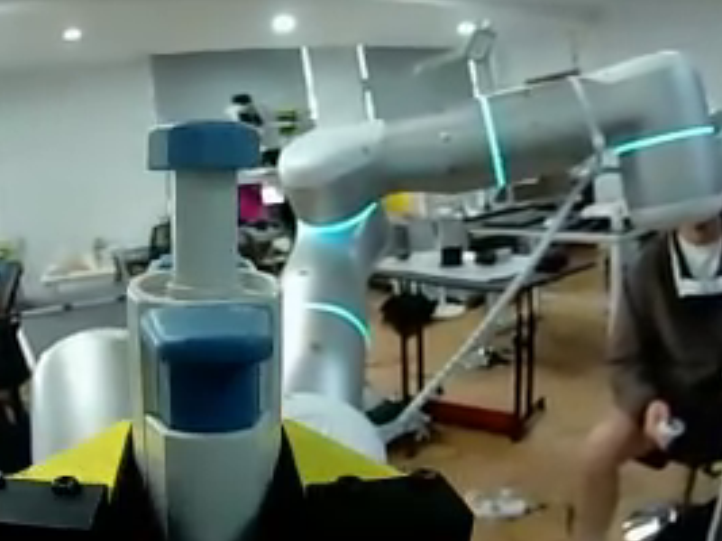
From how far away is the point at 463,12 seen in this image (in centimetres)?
518.3

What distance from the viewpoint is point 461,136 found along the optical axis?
589 millimetres

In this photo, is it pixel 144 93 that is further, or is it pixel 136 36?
pixel 144 93

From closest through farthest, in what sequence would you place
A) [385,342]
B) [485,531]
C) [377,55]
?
1. [485,531]
2. [385,342]
3. [377,55]

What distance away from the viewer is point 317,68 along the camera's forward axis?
591.2 cm

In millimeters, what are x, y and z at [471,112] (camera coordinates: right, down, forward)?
(124, -163, 593)

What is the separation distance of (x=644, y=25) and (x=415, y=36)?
267.6 centimetres

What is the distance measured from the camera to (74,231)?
4555mm

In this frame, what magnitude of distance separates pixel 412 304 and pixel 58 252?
3.016 metres

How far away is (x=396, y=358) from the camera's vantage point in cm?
371.9

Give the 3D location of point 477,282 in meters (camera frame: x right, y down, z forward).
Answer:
(0.468, 0.054, 2.270)

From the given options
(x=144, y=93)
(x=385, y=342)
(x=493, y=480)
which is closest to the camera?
(x=493, y=480)

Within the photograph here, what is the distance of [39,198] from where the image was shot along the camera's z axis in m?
4.380

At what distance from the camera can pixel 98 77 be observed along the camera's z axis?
4.643 metres

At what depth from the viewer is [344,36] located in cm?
557.4

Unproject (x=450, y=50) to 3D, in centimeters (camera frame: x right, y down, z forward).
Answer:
(117.4, -257.1, 651.6)

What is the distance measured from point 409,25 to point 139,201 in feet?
10.599

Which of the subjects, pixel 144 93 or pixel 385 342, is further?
pixel 144 93

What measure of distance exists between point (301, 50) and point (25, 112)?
2955 mm

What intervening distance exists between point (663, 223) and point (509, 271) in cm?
182.8

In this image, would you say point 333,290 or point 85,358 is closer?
point 85,358

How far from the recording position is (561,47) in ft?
20.421

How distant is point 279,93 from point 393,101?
4.403 feet
